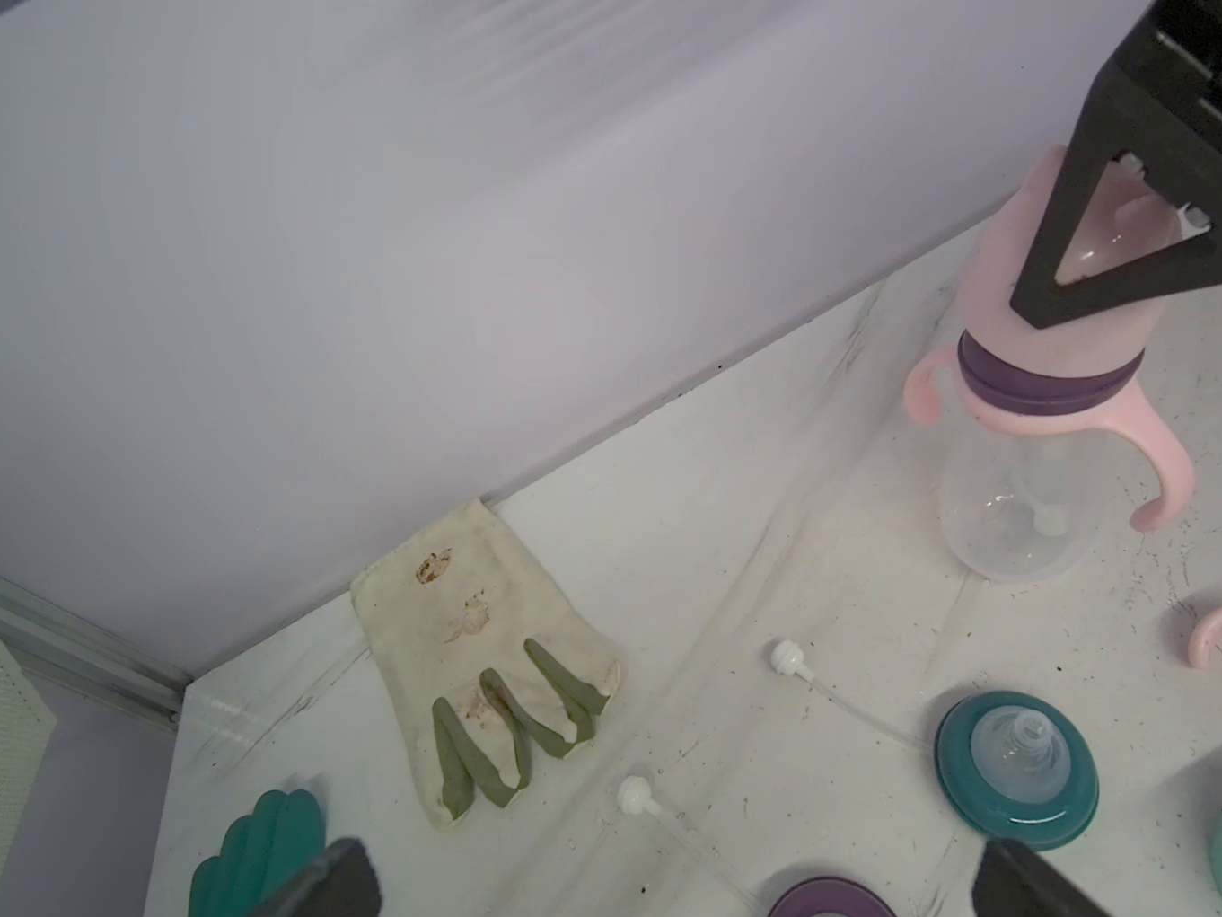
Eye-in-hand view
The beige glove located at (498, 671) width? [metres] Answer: It's about 0.137 metres across.
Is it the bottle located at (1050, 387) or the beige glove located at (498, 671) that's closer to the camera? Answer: Pretty sure it's the bottle.
